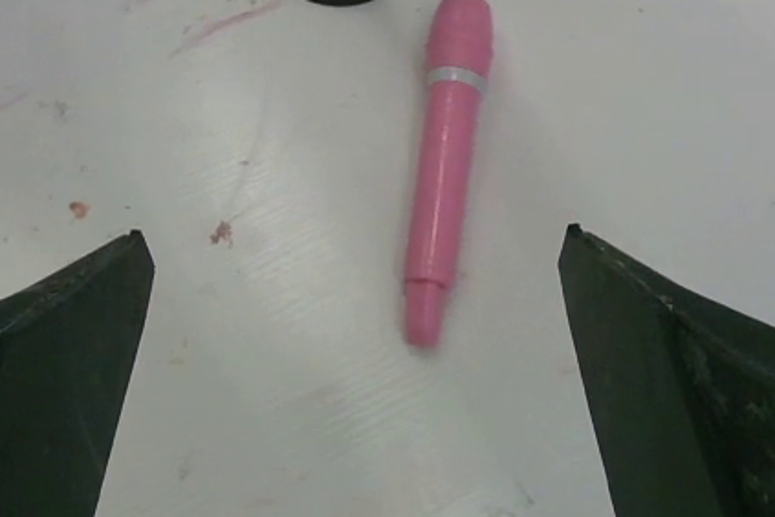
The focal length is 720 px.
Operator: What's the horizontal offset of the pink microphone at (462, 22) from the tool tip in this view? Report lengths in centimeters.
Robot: right 6.0cm
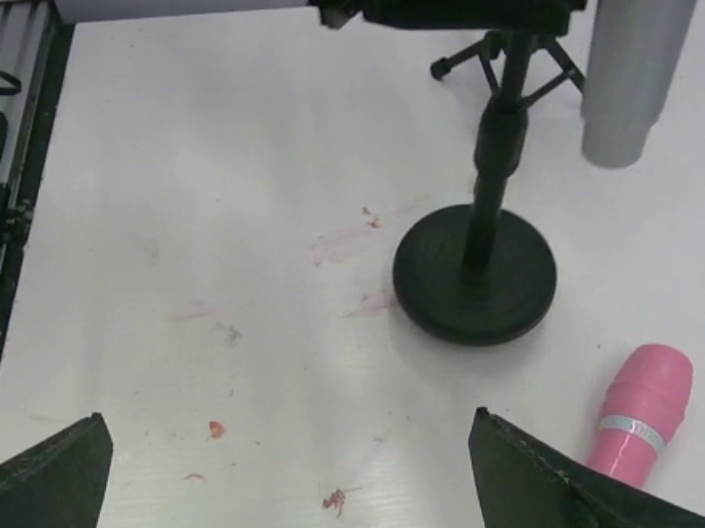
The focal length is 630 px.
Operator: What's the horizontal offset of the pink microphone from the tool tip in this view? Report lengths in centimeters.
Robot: right 20.8cm
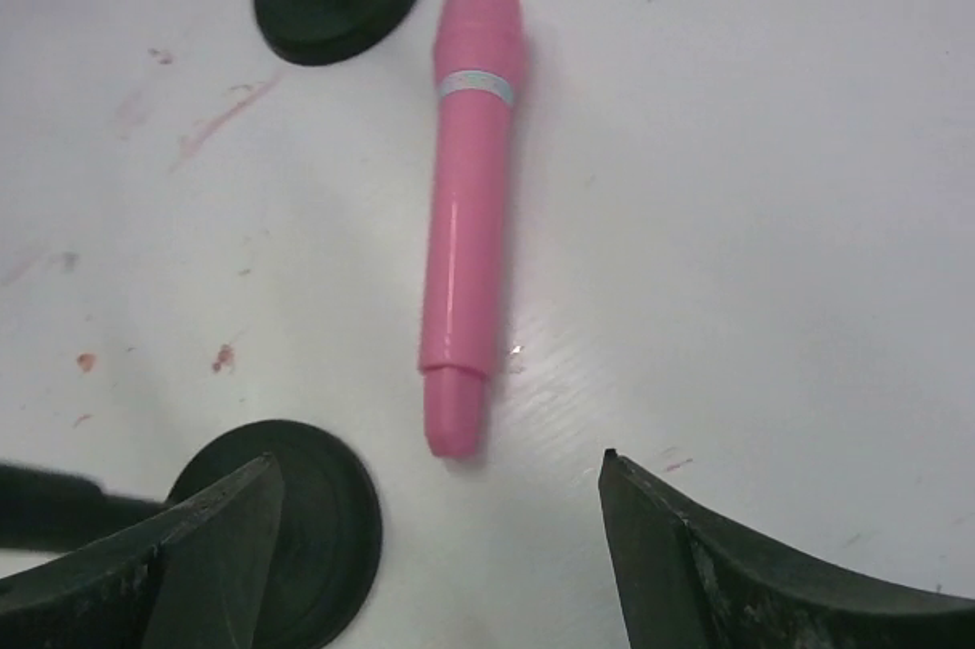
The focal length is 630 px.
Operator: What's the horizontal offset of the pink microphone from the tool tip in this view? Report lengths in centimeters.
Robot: right 1.5cm
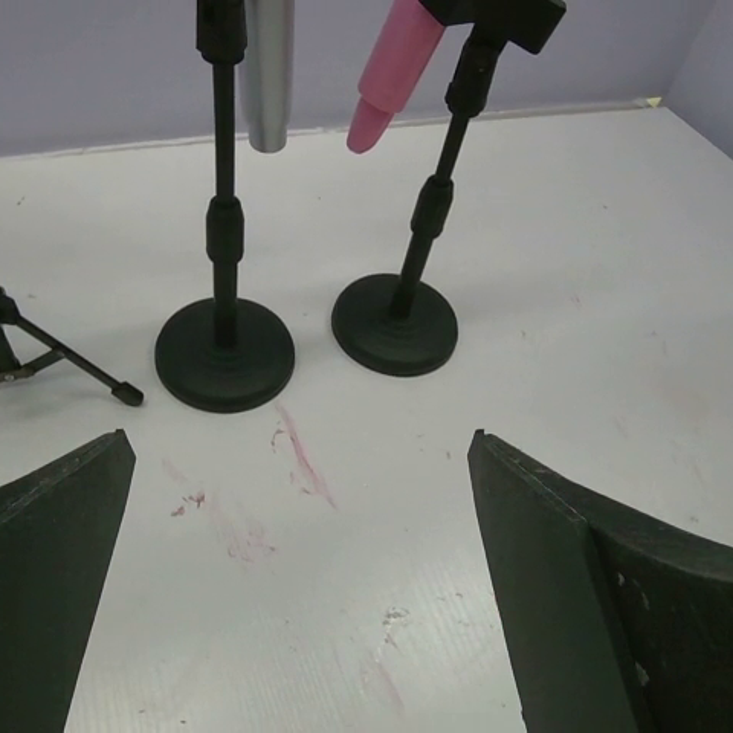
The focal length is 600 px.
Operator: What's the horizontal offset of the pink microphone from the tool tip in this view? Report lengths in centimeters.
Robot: right 5.3cm
